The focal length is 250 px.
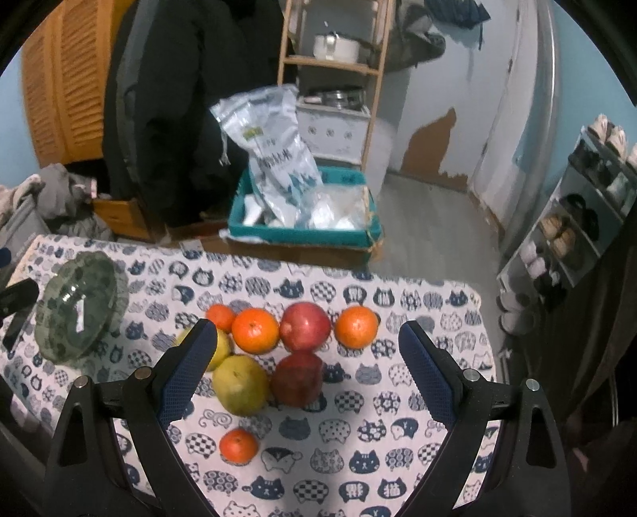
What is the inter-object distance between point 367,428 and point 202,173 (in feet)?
2.317

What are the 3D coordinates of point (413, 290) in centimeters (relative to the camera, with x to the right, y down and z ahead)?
(18.5, 5.9, 40.4)

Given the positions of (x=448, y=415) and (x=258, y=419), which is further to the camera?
(x=258, y=419)

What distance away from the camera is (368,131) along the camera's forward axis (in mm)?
647

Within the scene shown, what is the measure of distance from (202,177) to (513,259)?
1324mm

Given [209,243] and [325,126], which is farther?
[209,243]

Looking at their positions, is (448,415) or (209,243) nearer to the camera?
(448,415)

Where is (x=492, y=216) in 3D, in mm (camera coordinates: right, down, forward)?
(1264, -277, 1321)

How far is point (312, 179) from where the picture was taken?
64.8 cm

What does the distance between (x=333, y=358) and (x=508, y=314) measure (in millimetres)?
958

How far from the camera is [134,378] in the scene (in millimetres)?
64

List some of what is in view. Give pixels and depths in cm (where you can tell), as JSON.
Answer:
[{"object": "cat-print tablecloth", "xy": [358, 437], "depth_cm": 25.7}, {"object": "small orange", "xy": [238, 444], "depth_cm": 20.7}, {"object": "shoe rack", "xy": [573, 230]}, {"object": "dark red apple", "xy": [298, 378], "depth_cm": 25.8}, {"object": "green glass bowl", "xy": [80, 306]}]

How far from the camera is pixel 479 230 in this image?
48.88 inches

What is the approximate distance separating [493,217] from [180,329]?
1803 mm

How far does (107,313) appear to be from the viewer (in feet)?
0.915

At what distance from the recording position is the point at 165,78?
38.5 centimetres

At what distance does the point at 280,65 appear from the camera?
549 mm

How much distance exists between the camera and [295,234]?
1.758ft
